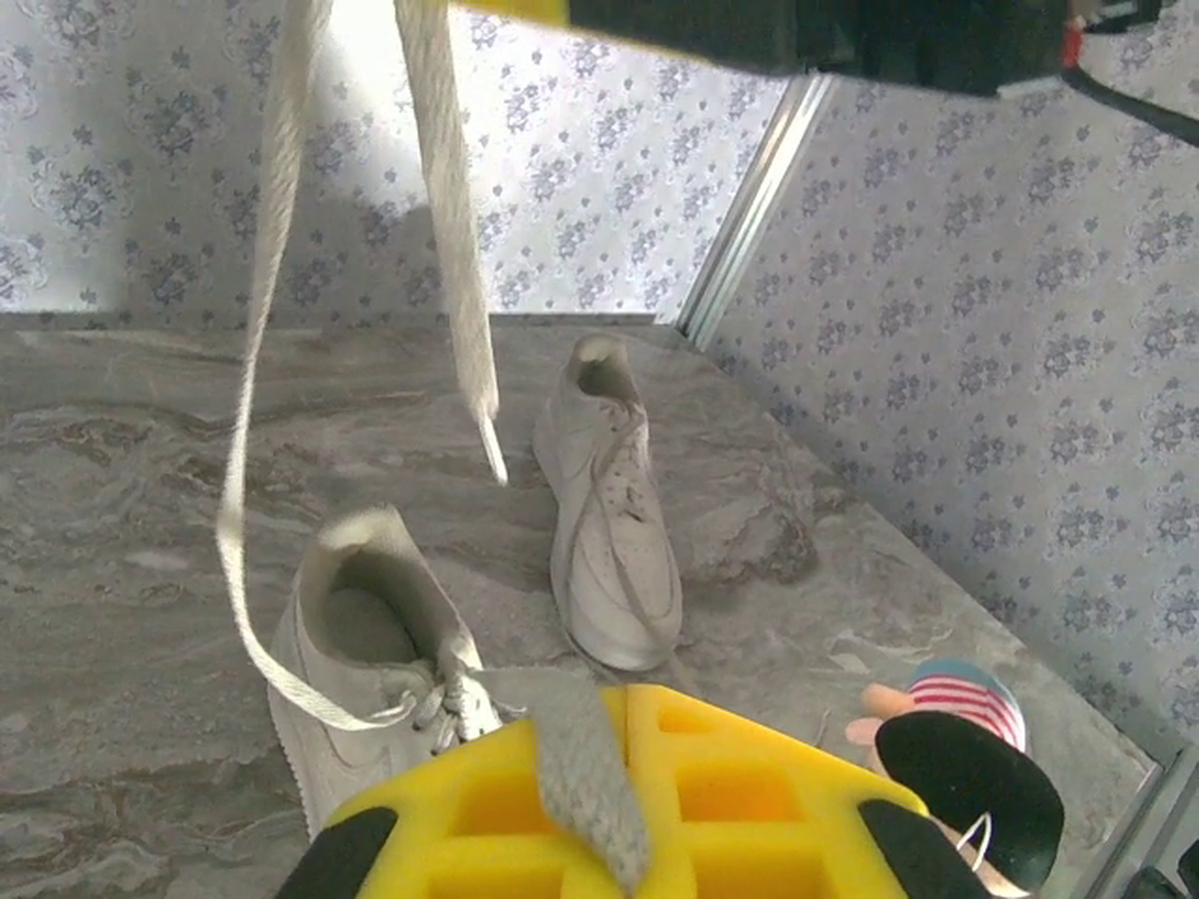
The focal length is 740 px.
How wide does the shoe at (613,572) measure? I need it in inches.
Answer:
3 in, roughly.
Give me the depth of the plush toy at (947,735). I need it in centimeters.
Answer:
Around 46 cm.
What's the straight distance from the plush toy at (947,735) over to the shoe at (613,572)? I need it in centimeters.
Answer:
Roughly 23 cm.
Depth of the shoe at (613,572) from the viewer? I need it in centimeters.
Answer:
That's 49 cm.
